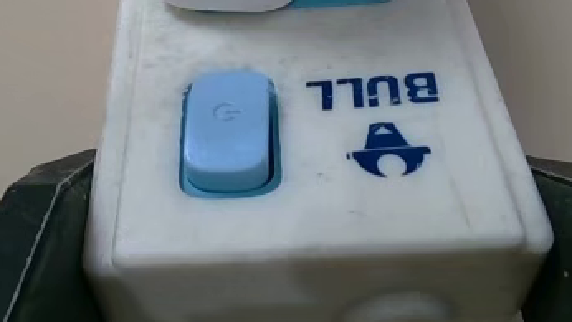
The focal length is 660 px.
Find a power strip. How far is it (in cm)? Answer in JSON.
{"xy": [395, 215], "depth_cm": 7.4}
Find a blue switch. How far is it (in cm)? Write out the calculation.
Pixel: (225, 154)
Edges: (184, 131), (271, 131)
Apparent span = 271 − 184 = 87 px
True span ≈ 1.1 cm
Depth = focal length × true span / apparent span = 660 × 1.1 / 87 = 8.3 cm
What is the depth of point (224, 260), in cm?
7.2
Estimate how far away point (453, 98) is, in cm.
8.5
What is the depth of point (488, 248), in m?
0.072
